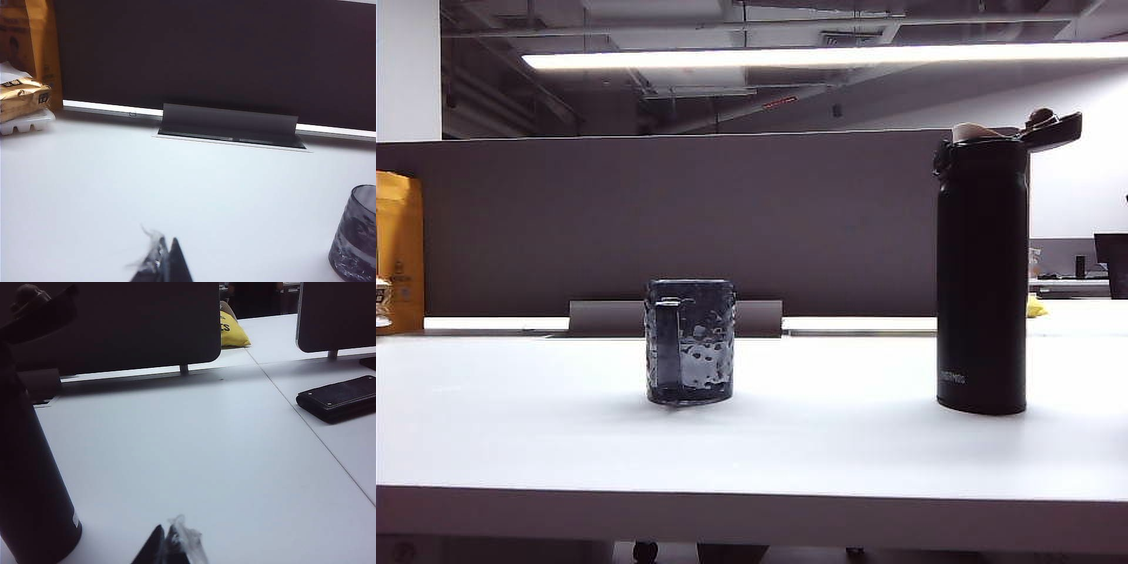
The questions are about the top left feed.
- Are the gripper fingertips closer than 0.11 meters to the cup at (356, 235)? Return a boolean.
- False
